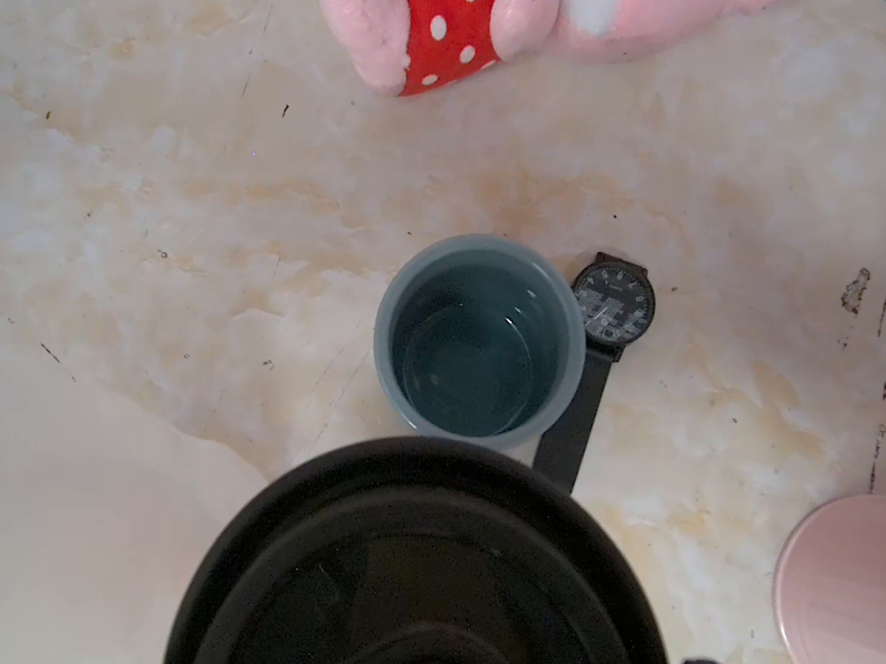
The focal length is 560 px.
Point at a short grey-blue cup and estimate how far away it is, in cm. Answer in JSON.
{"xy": [478, 340], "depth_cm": 26.5}
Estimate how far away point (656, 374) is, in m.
0.27
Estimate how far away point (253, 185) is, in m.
0.29
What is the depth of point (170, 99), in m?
0.30
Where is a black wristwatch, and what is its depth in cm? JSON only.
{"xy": [614, 311], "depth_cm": 26.8}
